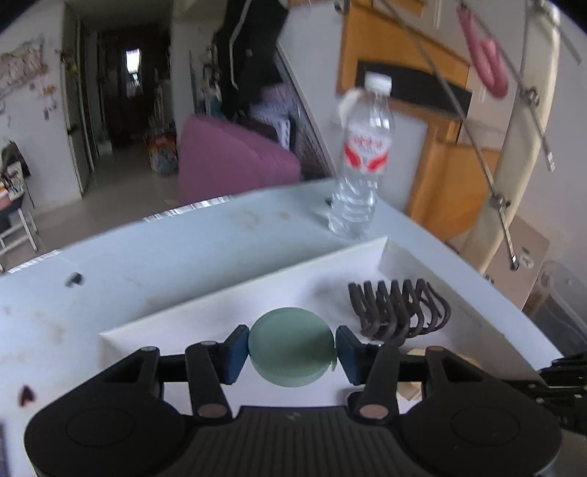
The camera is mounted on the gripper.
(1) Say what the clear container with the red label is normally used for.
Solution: Holding a drink
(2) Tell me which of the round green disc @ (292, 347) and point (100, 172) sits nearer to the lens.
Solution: The round green disc @ (292, 347) is nearer.
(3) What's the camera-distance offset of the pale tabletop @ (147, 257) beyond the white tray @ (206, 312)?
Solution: It's 9.9 centimetres farther away.
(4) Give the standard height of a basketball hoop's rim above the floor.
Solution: 10 feet (about 3.05 m)
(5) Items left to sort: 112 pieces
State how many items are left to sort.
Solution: There are 112 pieces left to sort.
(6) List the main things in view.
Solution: Black gripper, green disc, white box, dark curved prongs, plastic bottle, table, purple seat
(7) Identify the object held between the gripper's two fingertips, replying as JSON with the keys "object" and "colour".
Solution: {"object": "round disc", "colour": "pale green"}
